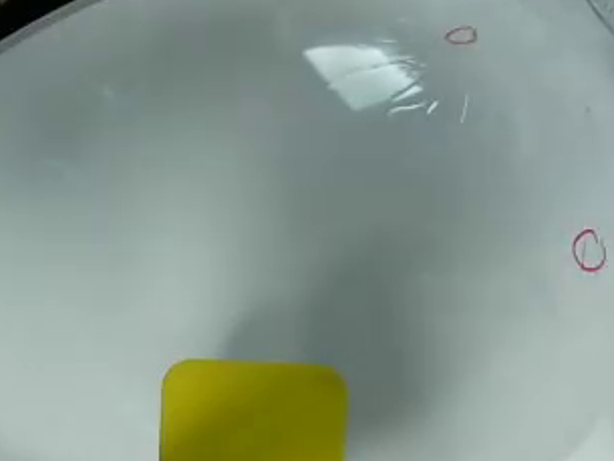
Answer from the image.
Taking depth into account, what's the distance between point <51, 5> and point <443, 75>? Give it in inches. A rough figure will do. Point <51, 5> and point <443, 75> are 11 inches apart.
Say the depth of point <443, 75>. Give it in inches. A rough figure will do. Point <443, 75> has a depth from the camera of 10 inches.
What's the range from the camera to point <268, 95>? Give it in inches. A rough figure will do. Relative to the camera, point <268, 95> sits at a depth of 9 inches.
